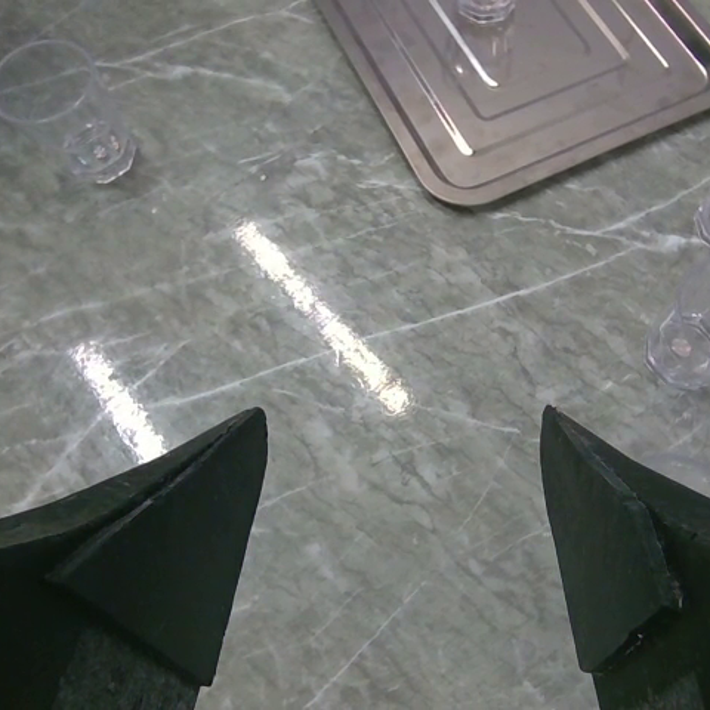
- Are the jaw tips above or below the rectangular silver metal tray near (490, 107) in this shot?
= below
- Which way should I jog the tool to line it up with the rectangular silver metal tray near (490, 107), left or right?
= right
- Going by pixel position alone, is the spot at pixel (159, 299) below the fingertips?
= no
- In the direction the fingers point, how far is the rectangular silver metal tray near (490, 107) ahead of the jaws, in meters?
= 0.329
